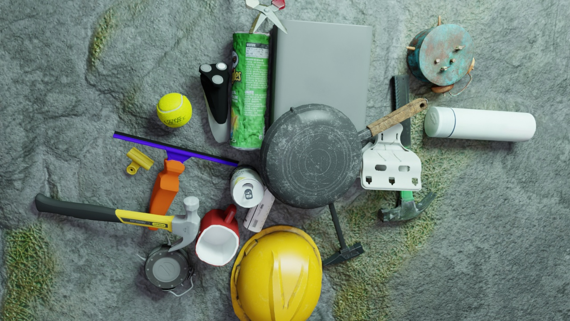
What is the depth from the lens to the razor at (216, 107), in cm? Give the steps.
Edge pixels: (212, 63), (223, 142)
Actual size across the line of sight ≈ 15.6 cm
Size in pixels = sqrt((223 - 212)^2 + (142 - 63)^2) = 80 px
Focal length ≈ 410 px
Depth = focal length * actual size / size in pixels = 410 * 15.6 / 80 = 80.0 cm
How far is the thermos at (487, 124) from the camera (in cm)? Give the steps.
Edge pixels: (424, 121), (536, 128)
Actual size across the line of sight ≈ 24.4 cm
Size in pixels = sqrt((536 - 424)^2 + (128 - 121)^2) = 112 px
Depth = focal length * actual size / size in pixels = 410 * 24.4 / 112 = 89.3 cm
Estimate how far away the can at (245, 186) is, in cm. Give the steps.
Edge pixels: (247, 165), (247, 208)
Actual size across the line of sight ≈ 8.5 cm
Size in pixels = 208 - 165 = 43 px
Depth = focal length * actual size / size in pixels = 410 * 8.5 / 43 = 81.0 cm
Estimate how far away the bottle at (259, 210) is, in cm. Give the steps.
Edge pixels: (268, 189), (250, 230)
Actual size across the line of sight ≈ 9.4 cm
Size in pixels = sqrt((268 - 250)^2 + (230 - 189)^2) = 45 px
Depth = focal length * actual size / size in pixels = 410 * 9.4 / 45 = 85.6 cm
